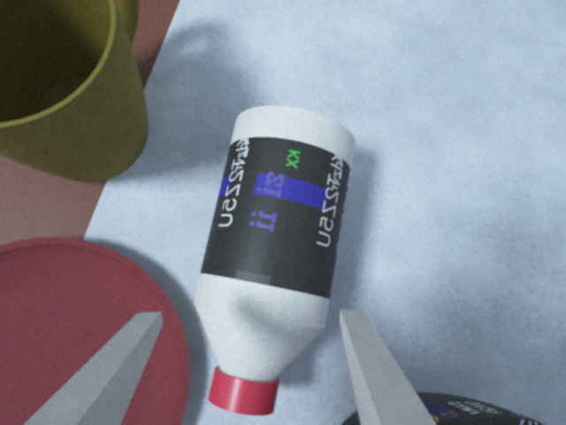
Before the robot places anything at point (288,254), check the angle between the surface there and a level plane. 7 deg.
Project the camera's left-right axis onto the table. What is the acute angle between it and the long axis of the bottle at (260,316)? 79 deg.
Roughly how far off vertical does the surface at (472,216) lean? 90 deg.
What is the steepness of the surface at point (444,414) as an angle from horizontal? 89 deg.
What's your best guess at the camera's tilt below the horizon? 77 deg.
